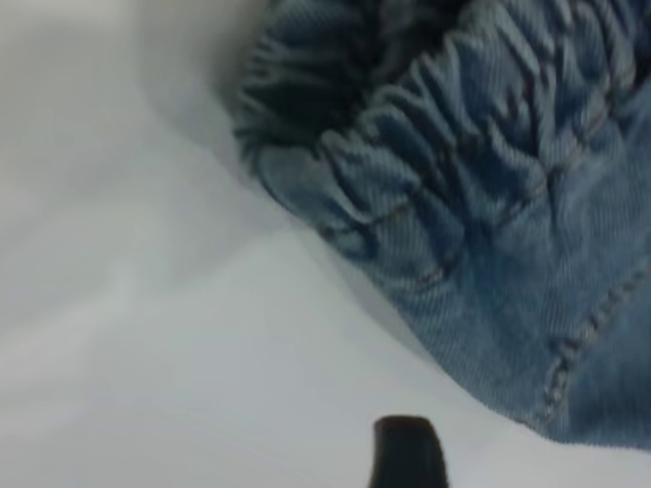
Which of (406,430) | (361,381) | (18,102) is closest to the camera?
(406,430)

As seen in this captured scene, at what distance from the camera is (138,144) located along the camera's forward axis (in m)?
0.191

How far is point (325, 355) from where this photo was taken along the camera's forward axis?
245 mm

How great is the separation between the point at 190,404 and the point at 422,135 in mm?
81

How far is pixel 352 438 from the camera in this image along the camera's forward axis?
0.870 feet

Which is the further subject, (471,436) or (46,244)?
(471,436)

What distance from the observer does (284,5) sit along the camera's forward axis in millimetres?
197

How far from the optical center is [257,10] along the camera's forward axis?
0.196m

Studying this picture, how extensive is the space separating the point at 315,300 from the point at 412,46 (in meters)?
0.066

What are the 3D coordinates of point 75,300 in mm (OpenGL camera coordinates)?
(-51, -11, -195)

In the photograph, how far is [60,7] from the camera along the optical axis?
17.0cm

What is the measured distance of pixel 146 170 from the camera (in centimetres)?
19.4

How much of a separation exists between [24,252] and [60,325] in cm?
1.9

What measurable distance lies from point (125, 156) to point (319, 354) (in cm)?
7.9

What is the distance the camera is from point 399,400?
269 millimetres

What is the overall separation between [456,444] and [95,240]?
0.143 metres

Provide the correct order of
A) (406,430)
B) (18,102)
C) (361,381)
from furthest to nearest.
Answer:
(361,381), (18,102), (406,430)

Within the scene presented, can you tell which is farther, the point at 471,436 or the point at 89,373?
the point at 471,436

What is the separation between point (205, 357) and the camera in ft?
0.725

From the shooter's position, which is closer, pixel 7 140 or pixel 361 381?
pixel 7 140

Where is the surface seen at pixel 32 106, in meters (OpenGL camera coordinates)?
(-0.053, 0.025, -0.175)

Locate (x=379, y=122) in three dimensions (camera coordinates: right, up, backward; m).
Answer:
(0.011, 0.025, -0.202)

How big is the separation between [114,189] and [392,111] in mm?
59
